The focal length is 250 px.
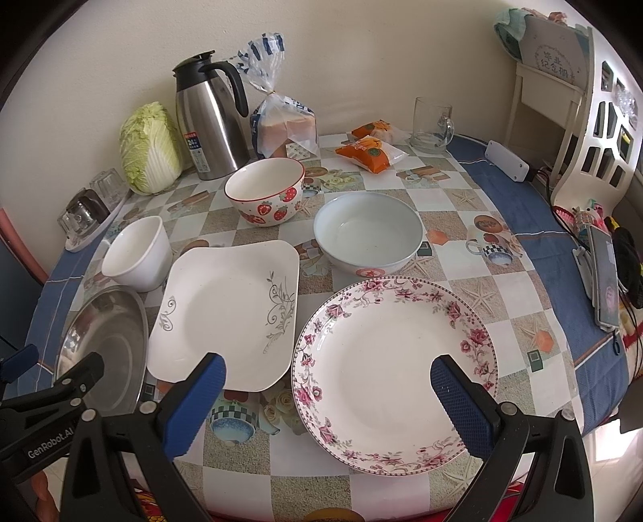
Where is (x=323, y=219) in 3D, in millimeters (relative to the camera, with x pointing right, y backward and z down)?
(-3, -265, -69)

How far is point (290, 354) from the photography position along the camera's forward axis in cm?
19.9

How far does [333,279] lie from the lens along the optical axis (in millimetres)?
277

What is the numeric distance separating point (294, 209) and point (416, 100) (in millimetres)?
371

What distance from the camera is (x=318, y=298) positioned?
0.866 ft

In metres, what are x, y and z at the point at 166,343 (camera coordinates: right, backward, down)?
(-0.173, -0.223, 0.066)

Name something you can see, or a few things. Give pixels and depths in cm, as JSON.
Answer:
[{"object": "round floral-rimmed ceramic plate", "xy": [396, 370], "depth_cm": 20.7}]

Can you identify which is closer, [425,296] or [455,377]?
[455,377]

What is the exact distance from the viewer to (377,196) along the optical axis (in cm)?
27.7

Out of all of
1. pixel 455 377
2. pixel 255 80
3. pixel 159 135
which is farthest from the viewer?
pixel 159 135

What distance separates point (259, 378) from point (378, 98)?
60.9 cm

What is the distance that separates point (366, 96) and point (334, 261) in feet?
1.578

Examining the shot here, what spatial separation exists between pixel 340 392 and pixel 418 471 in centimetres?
9.7

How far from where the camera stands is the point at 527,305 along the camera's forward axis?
0.229 meters

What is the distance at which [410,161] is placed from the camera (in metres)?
0.421

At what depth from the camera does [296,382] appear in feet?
0.610

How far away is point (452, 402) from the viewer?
8.0 cm

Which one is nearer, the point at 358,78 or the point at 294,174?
the point at 294,174
